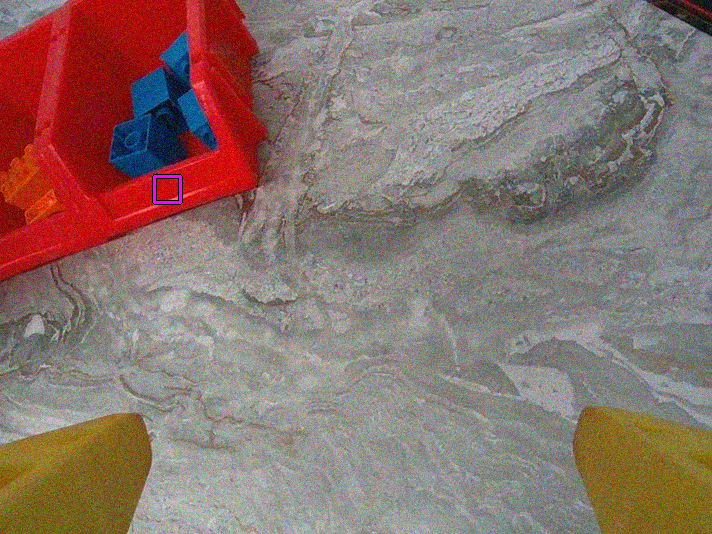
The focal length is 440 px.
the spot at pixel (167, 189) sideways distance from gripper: left 12.2 cm
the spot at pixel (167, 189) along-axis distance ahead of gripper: 20.3 cm
